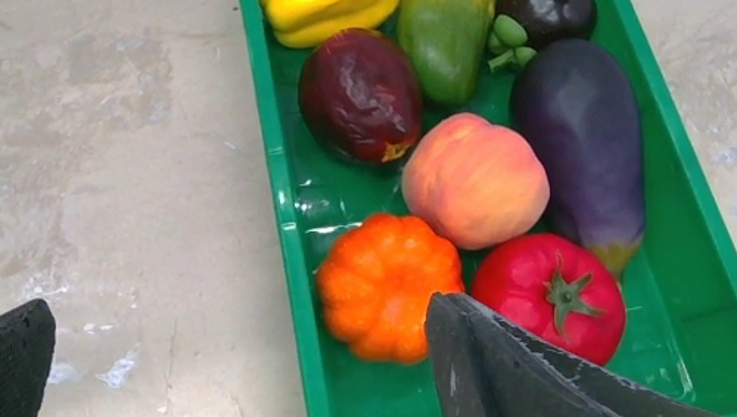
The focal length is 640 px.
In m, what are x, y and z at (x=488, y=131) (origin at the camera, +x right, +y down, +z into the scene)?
(0.066, -0.043, 0.367)

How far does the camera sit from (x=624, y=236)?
385mm

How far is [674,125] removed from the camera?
39.7cm

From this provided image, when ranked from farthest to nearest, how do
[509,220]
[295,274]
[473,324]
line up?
1. [509,220]
2. [295,274]
3. [473,324]

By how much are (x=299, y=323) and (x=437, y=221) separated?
0.098 meters

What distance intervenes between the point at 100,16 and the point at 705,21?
17.79 inches

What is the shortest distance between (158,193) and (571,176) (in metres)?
0.255

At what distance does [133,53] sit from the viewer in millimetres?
434

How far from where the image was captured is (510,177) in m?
0.353

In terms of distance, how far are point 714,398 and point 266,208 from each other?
0.936 feet

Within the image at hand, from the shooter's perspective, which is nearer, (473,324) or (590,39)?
(473,324)

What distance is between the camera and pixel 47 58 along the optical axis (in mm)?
424

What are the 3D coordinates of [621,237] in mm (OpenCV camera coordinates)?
(143, 17, 385)

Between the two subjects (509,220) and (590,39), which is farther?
(590,39)

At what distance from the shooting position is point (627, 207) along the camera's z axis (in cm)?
38.5

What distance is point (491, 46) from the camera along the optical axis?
448 mm

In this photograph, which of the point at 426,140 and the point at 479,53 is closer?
the point at 426,140

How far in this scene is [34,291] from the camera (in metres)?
0.370

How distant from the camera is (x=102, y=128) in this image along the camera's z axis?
1.352 feet

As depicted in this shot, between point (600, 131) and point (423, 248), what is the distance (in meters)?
0.129

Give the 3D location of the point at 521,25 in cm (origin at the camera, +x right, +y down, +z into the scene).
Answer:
(9.7, -11.8, 42.2)

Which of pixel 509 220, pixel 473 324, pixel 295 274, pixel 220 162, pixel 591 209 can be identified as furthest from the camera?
pixel 220 162

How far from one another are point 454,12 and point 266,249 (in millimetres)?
194
